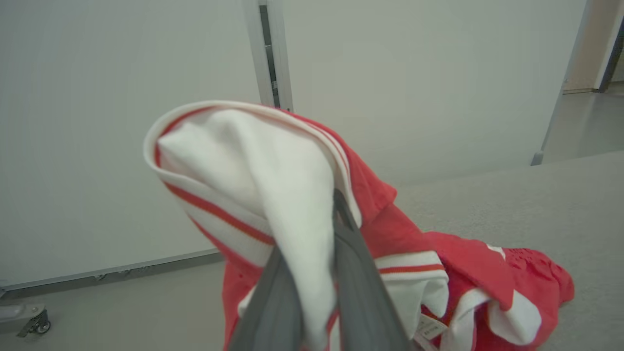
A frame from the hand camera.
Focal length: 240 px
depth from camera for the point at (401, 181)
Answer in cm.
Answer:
82.1 centimetres
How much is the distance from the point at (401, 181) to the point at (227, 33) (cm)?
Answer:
67.2 centimetres
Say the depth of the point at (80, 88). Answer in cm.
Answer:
54.6 centimetres
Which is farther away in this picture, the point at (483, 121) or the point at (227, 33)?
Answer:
the point at (483, 121)
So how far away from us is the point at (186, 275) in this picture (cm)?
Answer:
86.0 centimetres
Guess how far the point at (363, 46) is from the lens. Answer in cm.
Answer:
60.8 centimetres
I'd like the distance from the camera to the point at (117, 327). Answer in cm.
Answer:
68.2 centimetres
